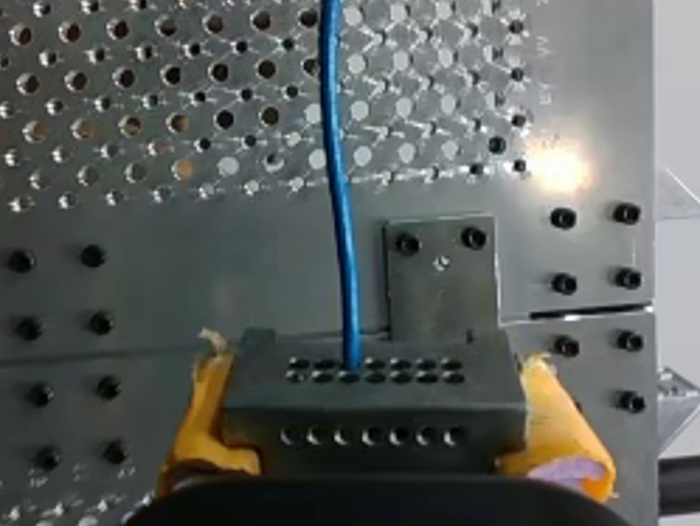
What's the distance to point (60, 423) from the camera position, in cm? 38.5 cm or so.
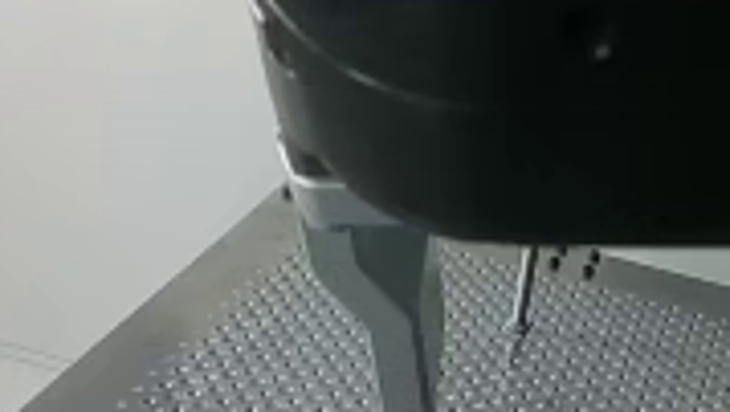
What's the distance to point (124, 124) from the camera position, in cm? 174.2 cm or so.
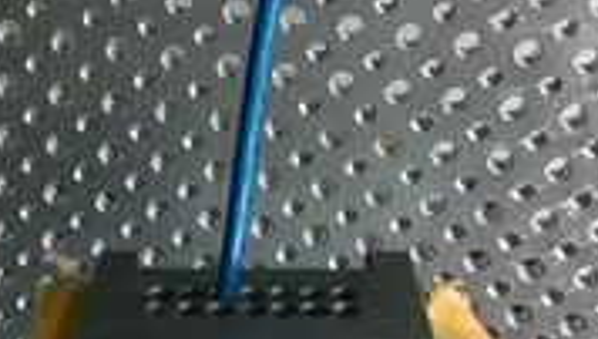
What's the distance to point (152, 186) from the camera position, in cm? 37.6 cm or so.
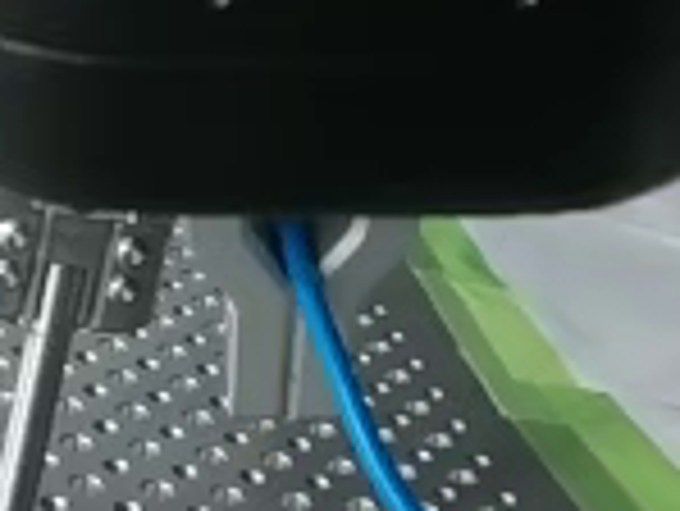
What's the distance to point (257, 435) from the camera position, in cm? 41.1 cm or so.
